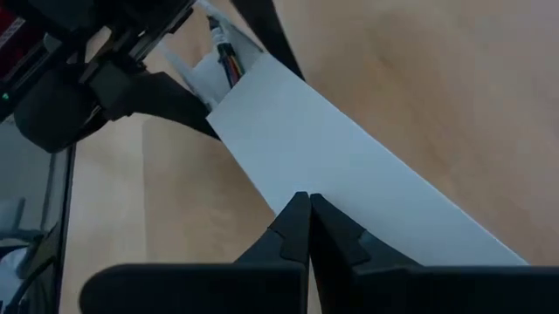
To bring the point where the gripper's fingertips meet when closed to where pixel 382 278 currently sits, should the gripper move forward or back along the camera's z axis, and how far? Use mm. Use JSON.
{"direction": "back", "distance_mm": 65}

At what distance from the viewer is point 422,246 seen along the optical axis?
0.288 feet

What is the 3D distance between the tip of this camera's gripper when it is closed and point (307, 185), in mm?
8

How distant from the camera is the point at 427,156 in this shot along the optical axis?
136mm

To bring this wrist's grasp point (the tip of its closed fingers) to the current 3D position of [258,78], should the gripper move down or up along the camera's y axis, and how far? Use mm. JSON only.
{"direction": "up", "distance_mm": 57}

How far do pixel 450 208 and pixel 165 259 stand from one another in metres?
0.19

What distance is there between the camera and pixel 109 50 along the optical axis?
132 millimetres

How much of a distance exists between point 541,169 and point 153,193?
0.24 meters

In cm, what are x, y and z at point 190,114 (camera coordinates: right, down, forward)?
(-4.9, -2.3, 15.2)

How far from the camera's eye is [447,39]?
14.9 centimetres

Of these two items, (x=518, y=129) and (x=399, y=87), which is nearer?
(x=518, y=129)

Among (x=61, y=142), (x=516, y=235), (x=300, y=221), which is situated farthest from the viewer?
(x=61, y=142)

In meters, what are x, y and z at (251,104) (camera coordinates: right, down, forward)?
(-0.014, -0.026, 0.136)

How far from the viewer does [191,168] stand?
21.8cm

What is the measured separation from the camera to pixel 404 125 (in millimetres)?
146

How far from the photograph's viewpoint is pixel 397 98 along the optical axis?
6.00 inches

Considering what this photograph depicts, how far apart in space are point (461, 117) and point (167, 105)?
5.70 inches

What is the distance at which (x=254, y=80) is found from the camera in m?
0.14

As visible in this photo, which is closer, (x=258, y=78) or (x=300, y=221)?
(x=300, y=221)

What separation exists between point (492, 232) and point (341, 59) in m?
0.12

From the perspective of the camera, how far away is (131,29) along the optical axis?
0.14 metres

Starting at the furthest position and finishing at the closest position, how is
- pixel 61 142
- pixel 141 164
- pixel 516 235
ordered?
pixel 141 164 > pixel 61 142 > pixel 516 235

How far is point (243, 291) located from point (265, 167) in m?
0.09

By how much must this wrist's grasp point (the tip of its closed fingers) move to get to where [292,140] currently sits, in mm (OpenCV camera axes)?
(-6, -26, 11)

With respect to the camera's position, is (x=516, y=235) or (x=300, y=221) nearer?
(x=300, y=221)

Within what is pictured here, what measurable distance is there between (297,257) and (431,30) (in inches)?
6.02

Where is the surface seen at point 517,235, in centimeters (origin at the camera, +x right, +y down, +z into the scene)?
(9.2, 3.0, 11.0)
